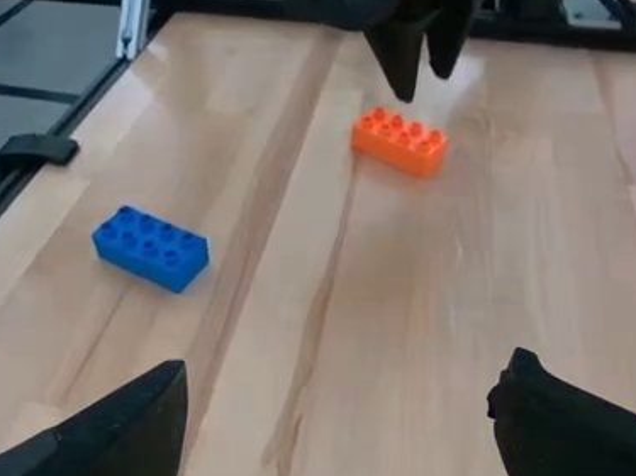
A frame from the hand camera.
<question>Imagine looking back at the camera from the far side of the scene. Would the orange brick seen at (406, 143) be on your left or right compared to the blue brick seen at (146, 244)?</question>
<answer>left</answer>
<question>Using pixel coordinates with the origin at the top-left corner, does the blue brick seen at (146, 244) have a larger x value than the orange brick seen at (406, 143)?</question>
<answer>no</answer>
<question>A graduated filter darkens the photo progressively toward its bottom edge. Which of the blue brick seen at (146, 244) or the orange brick seen at (406, 143) gets darkened more?</question>
<answer>the blue brick</answer>
